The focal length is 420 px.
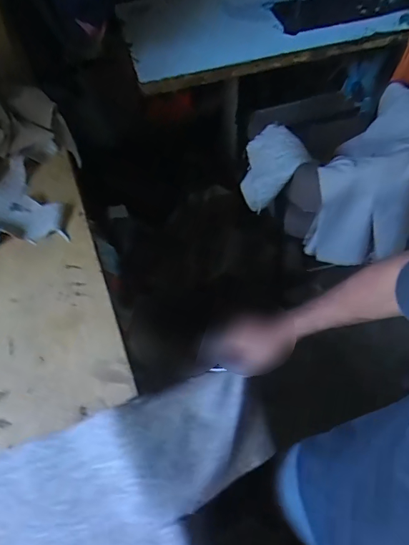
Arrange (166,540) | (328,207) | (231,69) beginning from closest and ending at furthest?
(166,540)
(328,207)
(231,69)

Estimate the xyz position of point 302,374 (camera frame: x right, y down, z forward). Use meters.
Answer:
(0.329, 0.344, 1.405)

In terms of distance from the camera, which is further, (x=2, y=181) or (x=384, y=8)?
(x=384, y=8)

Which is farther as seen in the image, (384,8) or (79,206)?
(384,8)

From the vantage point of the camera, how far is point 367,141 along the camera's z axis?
1.281 metres

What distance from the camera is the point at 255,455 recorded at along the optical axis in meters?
0.696

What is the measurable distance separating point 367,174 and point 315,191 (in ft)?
0.452

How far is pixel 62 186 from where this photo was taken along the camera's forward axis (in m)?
0.930

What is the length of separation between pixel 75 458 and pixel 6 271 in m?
0.395

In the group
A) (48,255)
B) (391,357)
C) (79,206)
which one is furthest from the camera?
(391,357)

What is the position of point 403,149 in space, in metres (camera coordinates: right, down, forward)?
(0.488, -0.300, 1.020)

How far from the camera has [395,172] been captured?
1.035m

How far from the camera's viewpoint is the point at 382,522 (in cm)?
39.0

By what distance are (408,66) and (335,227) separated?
0.693 m

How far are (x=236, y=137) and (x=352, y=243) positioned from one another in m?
0.663

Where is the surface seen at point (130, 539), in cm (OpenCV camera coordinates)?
(-10.2, 36.8, 57.4)

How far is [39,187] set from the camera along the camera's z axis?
3.033ft

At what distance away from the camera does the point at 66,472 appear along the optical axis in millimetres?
623

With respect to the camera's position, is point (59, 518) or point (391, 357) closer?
point (59, 518)

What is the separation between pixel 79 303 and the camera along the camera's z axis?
779mm

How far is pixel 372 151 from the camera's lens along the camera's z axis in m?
1.285

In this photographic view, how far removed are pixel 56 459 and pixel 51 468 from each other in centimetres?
1.3

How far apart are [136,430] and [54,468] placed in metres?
0.131
